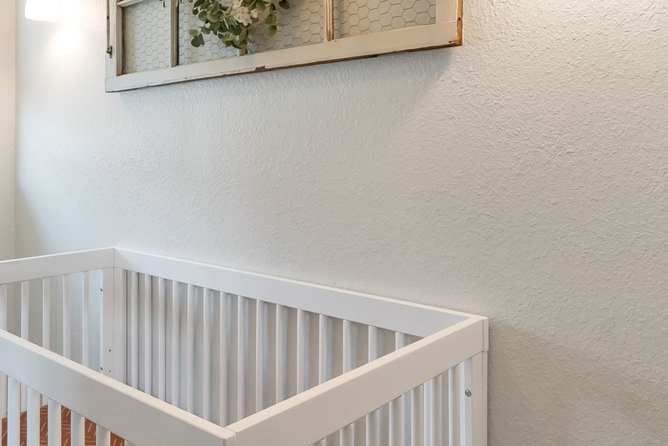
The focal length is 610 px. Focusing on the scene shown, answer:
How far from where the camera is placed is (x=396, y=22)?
1.37m

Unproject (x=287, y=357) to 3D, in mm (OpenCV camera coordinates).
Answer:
(-134, 338, 1636)

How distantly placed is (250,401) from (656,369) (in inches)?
38.1

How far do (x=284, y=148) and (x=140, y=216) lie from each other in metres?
0.68

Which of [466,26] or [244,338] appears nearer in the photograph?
[466,26]

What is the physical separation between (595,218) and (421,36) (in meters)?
0.50

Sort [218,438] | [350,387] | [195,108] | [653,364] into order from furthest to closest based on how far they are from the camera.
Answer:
1. [195,108]
2. [653,364]
3. [350,387]
4. [218,438]

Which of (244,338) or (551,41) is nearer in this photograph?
(551,41)

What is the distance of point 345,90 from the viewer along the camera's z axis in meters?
1.49

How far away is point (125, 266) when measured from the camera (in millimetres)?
2009

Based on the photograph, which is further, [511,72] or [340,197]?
[340,197]

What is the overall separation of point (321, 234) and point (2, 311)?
915 mm

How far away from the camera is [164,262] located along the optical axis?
190 centimetres

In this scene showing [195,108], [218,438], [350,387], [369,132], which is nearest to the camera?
[218,438]

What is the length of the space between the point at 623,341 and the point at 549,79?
0.50m

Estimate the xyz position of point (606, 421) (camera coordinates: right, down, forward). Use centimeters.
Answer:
(49, 35, 125)

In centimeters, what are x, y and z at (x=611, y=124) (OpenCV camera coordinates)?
(50, -19, 118)

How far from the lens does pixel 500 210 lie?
1.31 meters

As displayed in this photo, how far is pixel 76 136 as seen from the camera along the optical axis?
7.16 ft

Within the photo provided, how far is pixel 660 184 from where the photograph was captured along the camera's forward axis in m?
1.14

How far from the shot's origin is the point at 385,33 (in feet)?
4.47

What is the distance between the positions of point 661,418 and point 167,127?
145 centimetres

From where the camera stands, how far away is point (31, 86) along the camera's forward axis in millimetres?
2355
